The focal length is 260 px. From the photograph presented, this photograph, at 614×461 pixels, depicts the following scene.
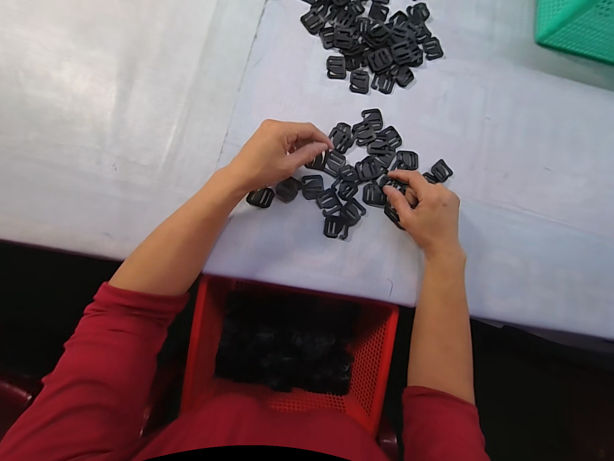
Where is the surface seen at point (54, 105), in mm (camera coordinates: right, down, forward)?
(-339, -167, 352)

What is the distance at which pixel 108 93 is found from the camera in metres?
0.364

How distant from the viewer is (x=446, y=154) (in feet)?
1.368

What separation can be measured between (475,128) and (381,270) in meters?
0.287

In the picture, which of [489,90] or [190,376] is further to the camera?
[489,90]

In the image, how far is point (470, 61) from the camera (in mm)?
442

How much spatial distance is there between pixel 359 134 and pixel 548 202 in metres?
0.334

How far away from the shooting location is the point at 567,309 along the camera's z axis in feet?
1.335

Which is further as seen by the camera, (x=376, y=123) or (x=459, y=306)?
(x=376, y=123)

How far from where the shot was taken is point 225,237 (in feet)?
1.163

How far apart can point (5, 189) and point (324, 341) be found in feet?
1.645

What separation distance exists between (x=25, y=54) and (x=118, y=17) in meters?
0.131

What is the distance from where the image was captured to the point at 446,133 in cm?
42.2

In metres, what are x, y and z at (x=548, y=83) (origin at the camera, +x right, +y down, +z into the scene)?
(0.426, -0.260, 0.460)

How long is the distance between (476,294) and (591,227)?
0.231 m

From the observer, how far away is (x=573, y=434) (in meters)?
0.881

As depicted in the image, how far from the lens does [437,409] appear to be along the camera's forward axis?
308mm

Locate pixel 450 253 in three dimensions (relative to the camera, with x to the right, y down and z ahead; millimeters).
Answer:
(183, 29, 333)

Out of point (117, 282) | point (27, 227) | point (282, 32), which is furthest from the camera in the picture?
point (282, 32)

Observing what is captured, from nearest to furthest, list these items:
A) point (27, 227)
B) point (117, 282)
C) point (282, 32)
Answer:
point (117, 282) < point (27, 227) < point (282, 32)

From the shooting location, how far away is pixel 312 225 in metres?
0.374

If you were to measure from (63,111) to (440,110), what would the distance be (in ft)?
1.817

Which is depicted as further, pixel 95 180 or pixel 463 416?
pixel 95 180
